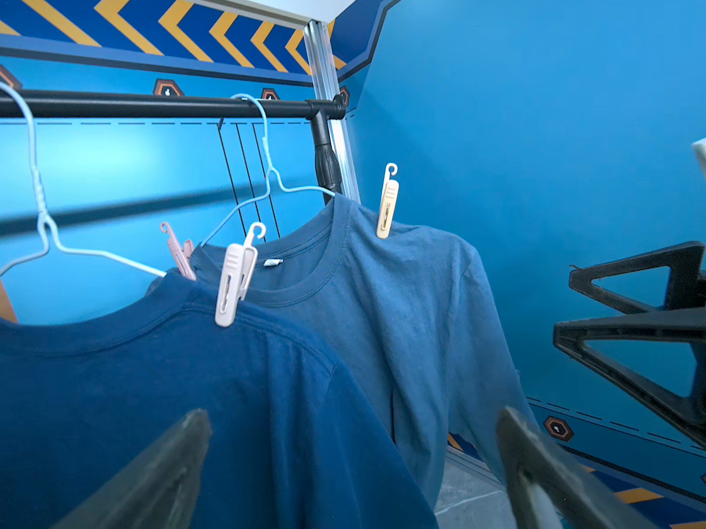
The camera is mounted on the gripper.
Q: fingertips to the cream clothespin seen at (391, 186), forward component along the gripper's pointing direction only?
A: about 24.6 centimeters
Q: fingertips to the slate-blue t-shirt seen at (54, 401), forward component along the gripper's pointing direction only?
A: about 10.1 centimeters
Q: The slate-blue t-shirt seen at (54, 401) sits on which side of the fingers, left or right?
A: left
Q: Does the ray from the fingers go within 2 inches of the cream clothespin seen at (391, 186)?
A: yep
